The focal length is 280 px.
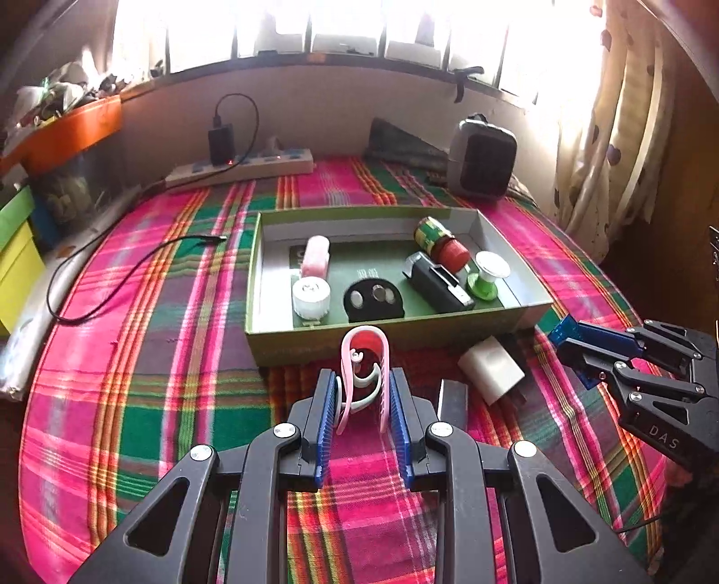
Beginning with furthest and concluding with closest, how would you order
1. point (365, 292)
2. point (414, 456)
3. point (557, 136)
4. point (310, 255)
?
1. point (557, 136)
2. point (310, 255)
3. point (365, 292)
4. point (414, 456)

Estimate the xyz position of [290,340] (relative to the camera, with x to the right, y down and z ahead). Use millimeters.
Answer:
(-39, 20, 156)

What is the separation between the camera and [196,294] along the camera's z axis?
210 millimetres

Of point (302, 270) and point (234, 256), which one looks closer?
point (302, 270)

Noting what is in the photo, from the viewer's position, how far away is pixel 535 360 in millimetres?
195

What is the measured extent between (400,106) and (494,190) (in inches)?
9.90

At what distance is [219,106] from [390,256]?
0.443 metres

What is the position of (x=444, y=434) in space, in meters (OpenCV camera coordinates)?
(0.027, 0.040, 0.077)

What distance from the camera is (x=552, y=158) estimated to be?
0.553 meters

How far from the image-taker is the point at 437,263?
0.829ft

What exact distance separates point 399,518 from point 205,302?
21.0 cm

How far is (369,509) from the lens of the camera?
118 millimetres

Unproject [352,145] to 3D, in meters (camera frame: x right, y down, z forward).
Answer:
(-0.012, -0.320, 0.489)

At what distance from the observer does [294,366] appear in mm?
175

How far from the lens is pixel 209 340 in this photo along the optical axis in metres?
0.181

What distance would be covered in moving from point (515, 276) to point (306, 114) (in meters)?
0.454

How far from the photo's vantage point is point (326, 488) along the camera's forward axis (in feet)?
0.409

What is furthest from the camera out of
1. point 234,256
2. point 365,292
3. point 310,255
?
point 234,256

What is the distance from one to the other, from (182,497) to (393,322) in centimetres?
13.8

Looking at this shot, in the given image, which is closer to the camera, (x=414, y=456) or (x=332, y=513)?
(x=414, y=456)

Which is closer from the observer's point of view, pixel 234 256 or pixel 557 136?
pixel 234 256

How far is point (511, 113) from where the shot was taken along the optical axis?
46.5cm

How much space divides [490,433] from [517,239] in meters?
0.288
